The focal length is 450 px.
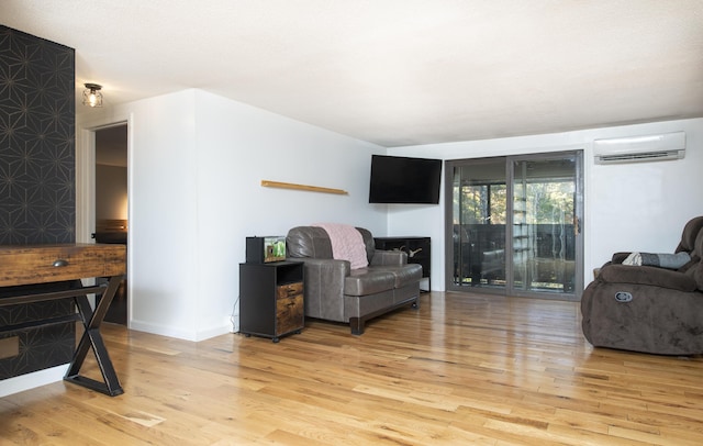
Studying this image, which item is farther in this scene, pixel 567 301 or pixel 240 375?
pixel 567 301

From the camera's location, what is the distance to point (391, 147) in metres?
6.71

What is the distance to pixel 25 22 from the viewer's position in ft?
8.08

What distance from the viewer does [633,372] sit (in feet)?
9.53

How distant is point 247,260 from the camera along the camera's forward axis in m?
4.00

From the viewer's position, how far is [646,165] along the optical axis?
512 centimetres

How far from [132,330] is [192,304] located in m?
0.80

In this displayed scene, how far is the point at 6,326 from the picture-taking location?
7.76ft

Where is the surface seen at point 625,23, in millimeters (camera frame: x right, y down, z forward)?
(1507, -1097, 2484)

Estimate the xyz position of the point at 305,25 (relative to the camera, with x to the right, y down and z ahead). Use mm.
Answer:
(-251, -1087, 2490)

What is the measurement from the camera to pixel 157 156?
3.98m

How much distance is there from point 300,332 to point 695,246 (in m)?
3.40

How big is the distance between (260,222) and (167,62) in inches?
68.1

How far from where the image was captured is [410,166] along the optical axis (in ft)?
19.7

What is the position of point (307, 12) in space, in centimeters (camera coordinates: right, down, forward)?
(-23, -109, 233)

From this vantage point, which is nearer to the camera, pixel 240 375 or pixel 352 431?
pixel 352 431

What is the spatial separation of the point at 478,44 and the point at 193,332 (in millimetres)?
3036

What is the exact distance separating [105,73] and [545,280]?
5309mm

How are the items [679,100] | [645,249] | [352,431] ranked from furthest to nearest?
[645,249]
[679,100]
[352,431]

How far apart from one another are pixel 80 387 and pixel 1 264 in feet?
3.36

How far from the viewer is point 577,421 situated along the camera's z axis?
2.17 meters

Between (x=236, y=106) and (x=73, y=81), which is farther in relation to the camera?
(x=236, y=106)

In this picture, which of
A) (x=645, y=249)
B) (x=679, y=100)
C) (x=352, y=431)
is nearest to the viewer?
(x=352, y=431)
